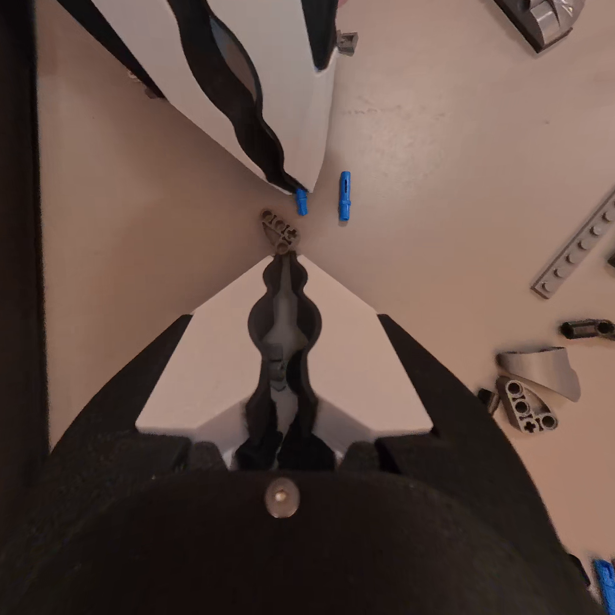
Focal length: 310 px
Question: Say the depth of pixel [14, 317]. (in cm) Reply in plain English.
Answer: Pixel [14, 317] appears at a camera distance of 14.9cm.

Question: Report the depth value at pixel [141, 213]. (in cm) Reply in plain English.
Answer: The range from the camera to pixel [141, 213] is 15.9cm.

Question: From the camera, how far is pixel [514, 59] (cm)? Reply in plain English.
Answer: Seen from the camera, pixel [514, 59] lies at a depth of 14.9cm.

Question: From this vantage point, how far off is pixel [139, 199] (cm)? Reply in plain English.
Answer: Pixel [139, 199] sits 15.9cm from the camera.

